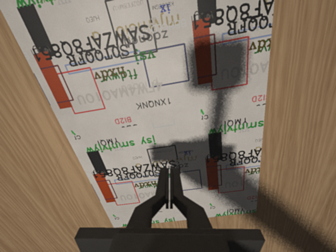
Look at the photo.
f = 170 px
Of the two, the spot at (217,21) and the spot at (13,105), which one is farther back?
The spot at (13,105)
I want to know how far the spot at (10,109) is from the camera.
169 mm
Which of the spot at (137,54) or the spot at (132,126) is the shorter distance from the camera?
The spot at (137,54)
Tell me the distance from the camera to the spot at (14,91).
160 mm
